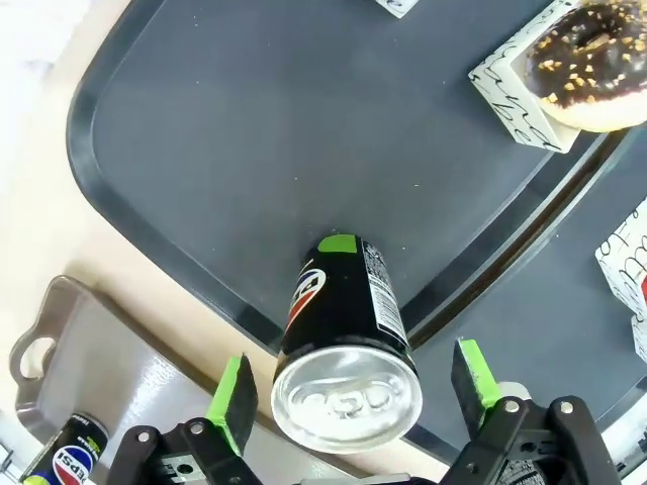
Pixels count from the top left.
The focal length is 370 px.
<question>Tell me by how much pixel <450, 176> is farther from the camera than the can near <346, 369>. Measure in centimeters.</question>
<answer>9.3 cm</answer>
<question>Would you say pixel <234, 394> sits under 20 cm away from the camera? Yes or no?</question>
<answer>yes</answer>
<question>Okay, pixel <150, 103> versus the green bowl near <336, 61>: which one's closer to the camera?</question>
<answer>I can't answer that: there isn't a green bowl in the photo.</answer>
